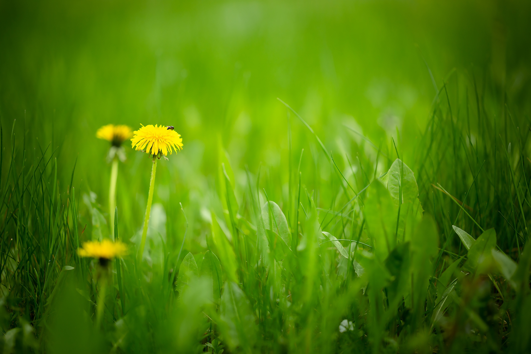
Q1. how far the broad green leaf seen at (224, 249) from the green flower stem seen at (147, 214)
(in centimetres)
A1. about 6.1 centimeters

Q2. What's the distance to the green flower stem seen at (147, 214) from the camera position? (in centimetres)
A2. about 25.0 centimeters

